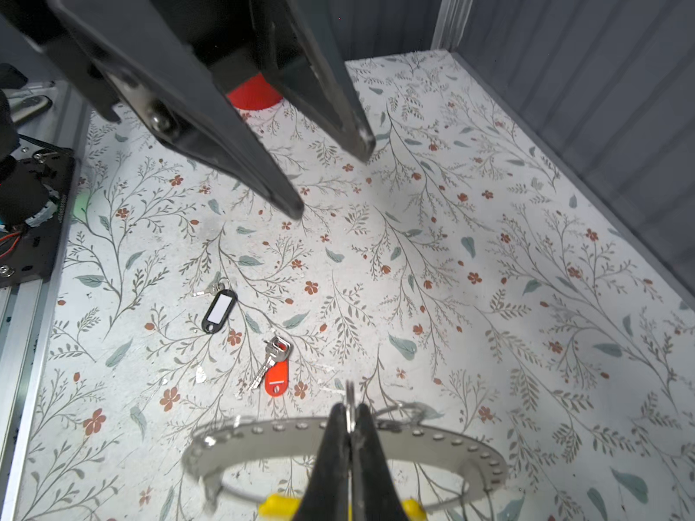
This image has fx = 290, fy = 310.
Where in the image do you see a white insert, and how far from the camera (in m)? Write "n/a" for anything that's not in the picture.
(220, 311), 0.325 metres

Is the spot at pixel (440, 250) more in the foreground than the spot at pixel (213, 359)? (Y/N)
N

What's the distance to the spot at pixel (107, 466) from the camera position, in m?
0.255

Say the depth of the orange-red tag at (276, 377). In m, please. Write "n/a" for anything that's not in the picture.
0.295

